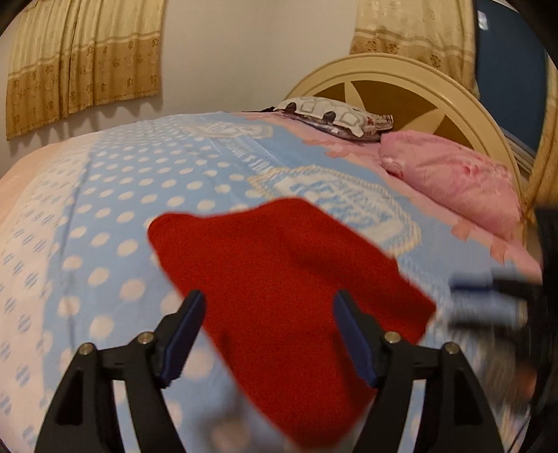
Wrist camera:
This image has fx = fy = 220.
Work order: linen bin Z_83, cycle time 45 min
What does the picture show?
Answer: A red cloth lies on a bed with a blue spotted cover, pillows and a curved wooden headboard, with dark gripper fingers in front.
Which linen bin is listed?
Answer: The linen bin listed is Z_83.
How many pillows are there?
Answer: Two pillows
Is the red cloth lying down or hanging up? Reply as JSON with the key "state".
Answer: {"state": "lying down"}
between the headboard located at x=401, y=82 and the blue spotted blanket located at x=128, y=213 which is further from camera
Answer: headboard
